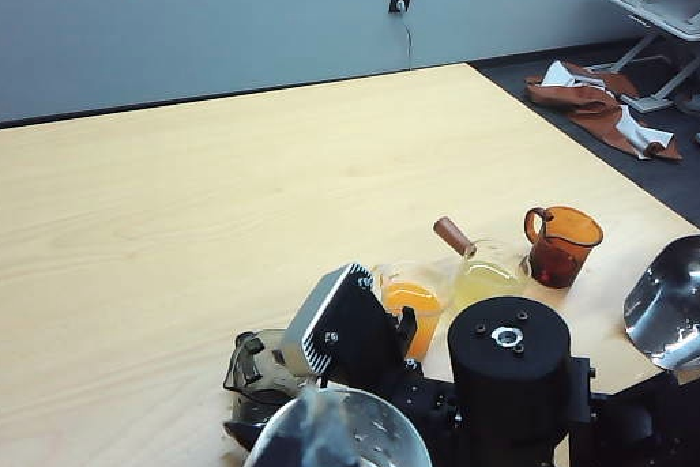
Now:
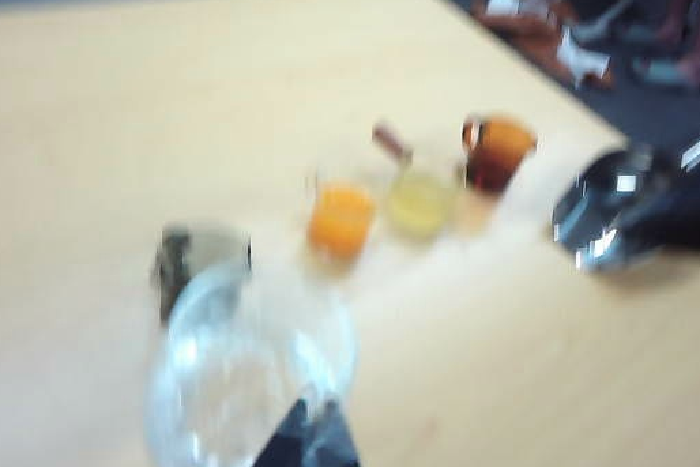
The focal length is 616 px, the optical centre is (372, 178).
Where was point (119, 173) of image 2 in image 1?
[193, 274]
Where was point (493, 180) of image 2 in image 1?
[560, 274]
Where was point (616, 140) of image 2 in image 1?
[687, 226]
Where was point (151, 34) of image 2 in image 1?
[224, 136]
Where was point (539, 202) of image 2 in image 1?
[610, 295]
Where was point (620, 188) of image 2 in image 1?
[695, 278]
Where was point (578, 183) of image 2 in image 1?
[649, 273]
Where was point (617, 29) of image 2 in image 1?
[679, 98]
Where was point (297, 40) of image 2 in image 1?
[359, 134]
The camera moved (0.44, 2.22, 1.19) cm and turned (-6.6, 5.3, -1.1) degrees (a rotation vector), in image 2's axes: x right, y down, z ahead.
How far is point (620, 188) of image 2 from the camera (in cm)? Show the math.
Match in image 1: (695, 278)
Lens distortion: small
With the camera's turn undone = (695, 278) rotated by (6.6, -5.3, 1.1) degrees = (621, 209)
Shift in y = 209 - 188 = 21 px
Pixels from centre = 209 - 178 = 31 px
Depth = (focal length × move down - pixels from centre × move ahead) / shift = (616 × 2.22 - 31 × 1.19) / 21 = (1367.52 - 36.89) / 21 = 1330.63 / 21 = 63.4 cm
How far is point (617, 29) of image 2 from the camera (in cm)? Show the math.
Match in image 1: (679, 98)
Lens distortion: small
With the camera's turn undone = (679, 98) rotated by (6.6, -5.3, 1.1) degrees = (618, 35)
Shift in y = 35 - 29 = 6 px, too small to triangulate
Depth ≈ 303.6 cm
